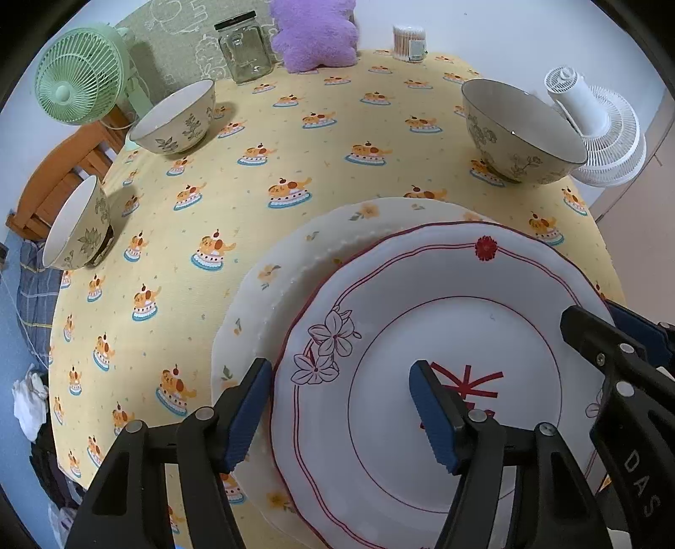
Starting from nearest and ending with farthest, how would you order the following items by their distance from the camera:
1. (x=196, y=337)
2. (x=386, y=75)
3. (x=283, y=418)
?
(x=283, y=418), (x=196, y=337), (x=386, y=75)

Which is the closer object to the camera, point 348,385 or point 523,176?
point 348,385

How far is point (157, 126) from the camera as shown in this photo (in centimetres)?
23.0

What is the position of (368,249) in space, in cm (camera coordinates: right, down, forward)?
(1.4, -2.3, 12.8)

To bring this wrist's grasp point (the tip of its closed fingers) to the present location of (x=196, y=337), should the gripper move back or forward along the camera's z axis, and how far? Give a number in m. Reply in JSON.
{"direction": "forward", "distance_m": 0.040}

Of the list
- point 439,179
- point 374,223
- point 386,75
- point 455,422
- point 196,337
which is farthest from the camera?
point 386,75

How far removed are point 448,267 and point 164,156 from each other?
15.12 inches

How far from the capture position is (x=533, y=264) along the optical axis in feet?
0.35

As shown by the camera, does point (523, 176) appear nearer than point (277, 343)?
No

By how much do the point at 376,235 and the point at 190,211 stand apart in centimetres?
19.2

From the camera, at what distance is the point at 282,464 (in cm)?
9.8

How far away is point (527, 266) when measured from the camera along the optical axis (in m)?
0.11

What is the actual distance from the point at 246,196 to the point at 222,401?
18.6 centimetres

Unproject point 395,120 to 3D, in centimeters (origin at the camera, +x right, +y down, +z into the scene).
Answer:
(6.0, -19.0, 23.1)

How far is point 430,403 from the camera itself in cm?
8.8

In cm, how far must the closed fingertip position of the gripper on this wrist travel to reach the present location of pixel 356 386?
1.7

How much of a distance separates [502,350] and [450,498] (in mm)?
83

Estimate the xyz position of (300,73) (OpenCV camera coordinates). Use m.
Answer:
(-0.066, -0.362, 0.305)

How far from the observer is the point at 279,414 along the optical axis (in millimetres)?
106

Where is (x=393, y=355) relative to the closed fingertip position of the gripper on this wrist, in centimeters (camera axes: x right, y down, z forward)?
(2.7, -0.5, -0.7)

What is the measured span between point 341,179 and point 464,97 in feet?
0.42

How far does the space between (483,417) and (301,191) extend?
0.667ft

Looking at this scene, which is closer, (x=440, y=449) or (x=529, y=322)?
(x=440, y=449)

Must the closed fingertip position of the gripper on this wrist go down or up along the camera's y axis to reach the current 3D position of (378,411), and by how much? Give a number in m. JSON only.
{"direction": "down", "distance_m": 0.021}

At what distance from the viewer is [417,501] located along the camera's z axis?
0.304 ft

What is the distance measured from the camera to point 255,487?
0.10 meters

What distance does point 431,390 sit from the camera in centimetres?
9.1
